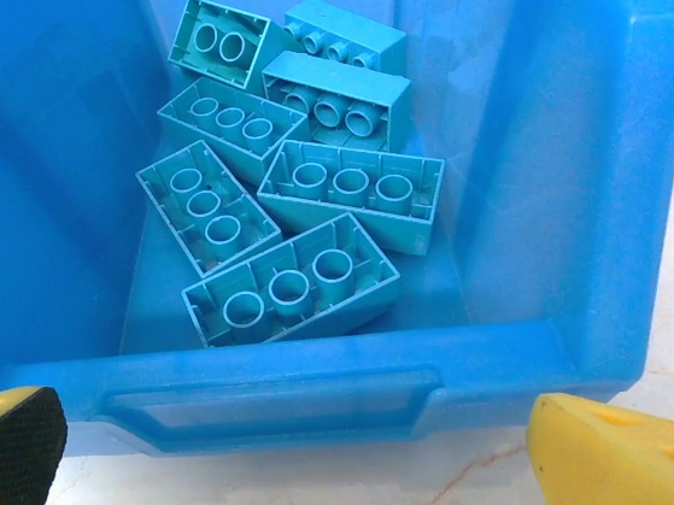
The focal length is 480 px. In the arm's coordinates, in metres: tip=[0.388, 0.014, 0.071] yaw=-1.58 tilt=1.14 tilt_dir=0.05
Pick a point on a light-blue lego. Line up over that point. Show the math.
Light-blue lego: pixel (316, 182)
Where the gripper would land: (315, 481)
Offset right in the image: about 0.005 m
Offset up in the image: about 0.104 m
Image right, in the arm's axes = (cos(yaw), sin(yaw)) = (cos(-1.58), sin(-1.58)) = (-0.009, -1.000)
Image up, in the arm's axes = (-sin(yaw), cos(yaw)) = (1.000, -0.009)
Move = offset right * image right + offset up * image up = 0.005 * (-0.009, -1.000) + 0.104 * (1.000, -0.009) = (0.104, -0.006) m
Target = tip + move = (0.388, 0.014) + (0.104, -0.006) = (0.492, 0.008) m
Distance to move = sqrt(0.104^2 + (-0.006)^2) = 0.104 m
Lined up already (within 0.02 m)? 0.104 >= 0.02, so no
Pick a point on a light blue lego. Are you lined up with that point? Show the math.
Light blue lego: pixel (356, 106)
Where the gripper would land: (315, 481)
Offset right in the image: about 0.024 m
Offset up in the image: about 0.140 m
Image right, in the arm's axes = (cos(yaw), sin(yaw)) = (cos(-1.58), sin(-1.58)) = (-0.009, -1.000)
Image up, in the arm's axes = (-sin(yaw), cos(yaw)) = (1.000, -0.009)
Move = offset right * image right + offset up * image up = 0.024 * (-0.009, -1.000) + 0.140 * (1.000, -0.009) = (0.140, -0.025) m
Target = tip + move = (0.388, 0.014) + (0.140, -0.025) = (0.528, -0.011) m
Distance to move = sqrt(0.140^2 + (-0.025)^2) = 0.142 m
Lined up (within 0.02 m)? 0.142 >= 0.02, so no
